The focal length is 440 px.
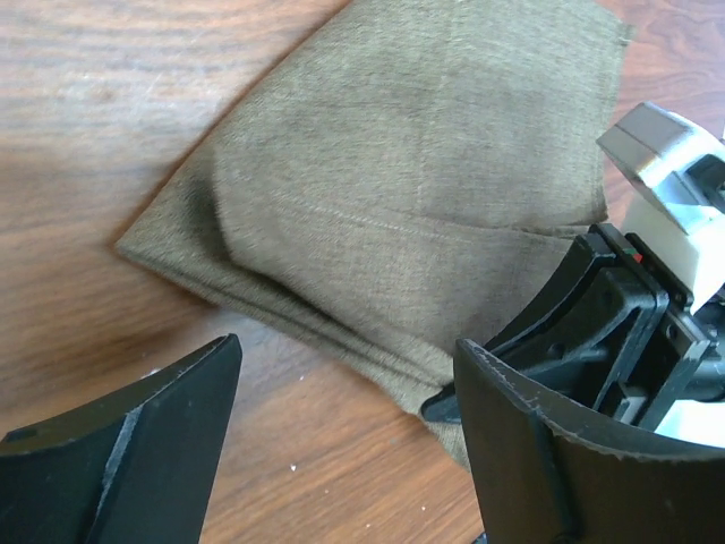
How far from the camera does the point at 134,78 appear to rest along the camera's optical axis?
0.139m

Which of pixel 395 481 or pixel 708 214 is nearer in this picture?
pixel 708 214

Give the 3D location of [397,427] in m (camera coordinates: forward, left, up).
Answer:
(0.257, -0.016, -0.088)

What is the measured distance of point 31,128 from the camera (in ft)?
0.413

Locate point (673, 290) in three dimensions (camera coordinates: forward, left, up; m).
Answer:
(0.179, -0.124, -0.006)

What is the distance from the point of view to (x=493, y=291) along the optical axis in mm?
276

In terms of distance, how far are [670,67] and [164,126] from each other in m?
0.428

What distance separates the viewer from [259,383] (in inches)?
7.56

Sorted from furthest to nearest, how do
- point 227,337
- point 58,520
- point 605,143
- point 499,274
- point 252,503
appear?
point 499,274 → point 252,503 → point 605,143 → point 227,337 → point 58,520

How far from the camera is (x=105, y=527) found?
73 millimetres

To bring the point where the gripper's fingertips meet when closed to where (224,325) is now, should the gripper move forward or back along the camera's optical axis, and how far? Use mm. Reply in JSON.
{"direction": "forward", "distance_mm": 28}

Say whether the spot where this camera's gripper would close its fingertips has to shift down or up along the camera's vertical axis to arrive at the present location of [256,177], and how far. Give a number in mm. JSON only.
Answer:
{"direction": "up", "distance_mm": 62}

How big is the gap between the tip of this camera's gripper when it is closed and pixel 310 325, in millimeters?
51

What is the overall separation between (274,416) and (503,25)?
23.5 cm

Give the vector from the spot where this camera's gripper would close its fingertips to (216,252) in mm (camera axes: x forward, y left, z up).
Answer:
(17, 49, 33)

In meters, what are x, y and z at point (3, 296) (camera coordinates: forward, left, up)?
(0.130, 0.109, -0.006)

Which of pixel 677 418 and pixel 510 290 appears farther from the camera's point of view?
pixel 510 290

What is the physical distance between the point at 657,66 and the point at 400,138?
0.974ft

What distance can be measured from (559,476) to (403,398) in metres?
0.168

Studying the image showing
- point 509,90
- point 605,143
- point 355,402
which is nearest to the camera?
point 605,143

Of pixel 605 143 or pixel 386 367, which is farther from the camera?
pixel 386 367

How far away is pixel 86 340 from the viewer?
14.6 cm

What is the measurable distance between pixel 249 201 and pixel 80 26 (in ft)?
0.234

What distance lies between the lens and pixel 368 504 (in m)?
0.256

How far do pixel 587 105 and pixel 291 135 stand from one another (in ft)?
0.777

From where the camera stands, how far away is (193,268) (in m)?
0.160

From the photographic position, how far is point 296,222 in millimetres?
183
